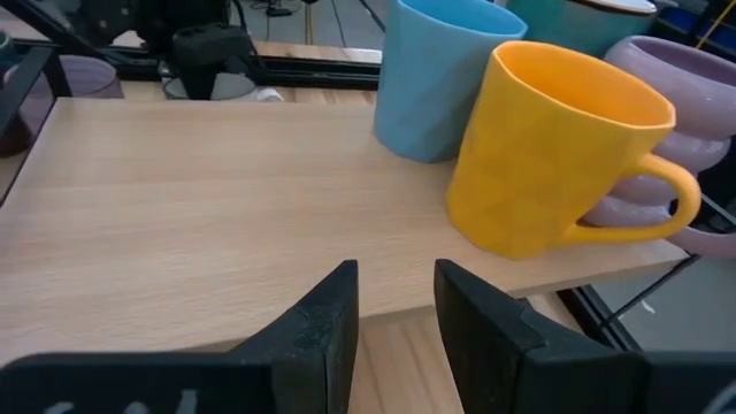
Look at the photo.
With y pointing up, when moving the mouse from the handle located at (652, 166) to the blue mug located at (445, 33), is the vertical offset positive or negative?
Answer:
Positive.
If a hook dragged the handle located at (652, 166) horizontally until it reached the nearer side edge of the picture, would it move left or right?
Answer:
Right.
Does nudging the handle located at (652, 166) toward the right edge of the picture mean closing in on the blue mug located at (445, 33) sideways?
Answer:
No.
Coming at the blue mug located at (445, 33) from the side opposite the lilac mug located at (688, 74): is that the right or left in the camera image?
Answer:
Left.
A caption banner slides in from one edge of the photo. From which edge, bottom or top, must it come to cover the lilac mug located at (688, 74) before the handle located at (652, 166)?
Answer:
Top.
